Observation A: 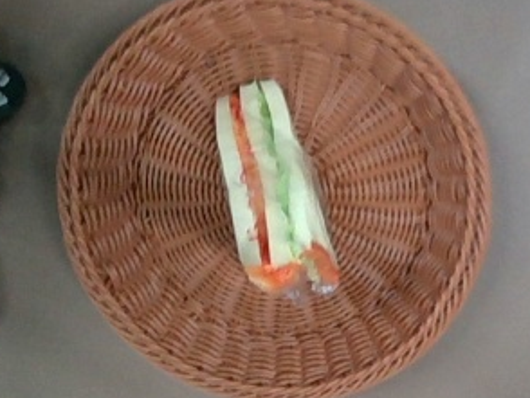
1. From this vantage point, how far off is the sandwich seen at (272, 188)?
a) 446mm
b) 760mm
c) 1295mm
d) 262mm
a
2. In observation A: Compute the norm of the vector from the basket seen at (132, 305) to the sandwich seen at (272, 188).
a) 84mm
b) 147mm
b
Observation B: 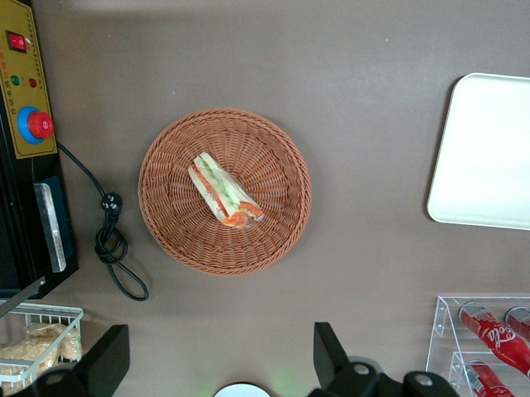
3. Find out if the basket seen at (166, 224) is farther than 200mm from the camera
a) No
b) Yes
b
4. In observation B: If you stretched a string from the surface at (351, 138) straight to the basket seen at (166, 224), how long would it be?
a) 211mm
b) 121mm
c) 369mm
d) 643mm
c
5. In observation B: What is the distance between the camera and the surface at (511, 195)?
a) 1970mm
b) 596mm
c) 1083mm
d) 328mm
b
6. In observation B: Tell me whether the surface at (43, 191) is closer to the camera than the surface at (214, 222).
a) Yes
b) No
a
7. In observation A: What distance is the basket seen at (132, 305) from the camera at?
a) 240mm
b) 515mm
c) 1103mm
b
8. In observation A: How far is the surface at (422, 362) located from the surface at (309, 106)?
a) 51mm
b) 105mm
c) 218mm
c
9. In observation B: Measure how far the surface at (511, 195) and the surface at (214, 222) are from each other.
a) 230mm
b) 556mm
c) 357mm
b
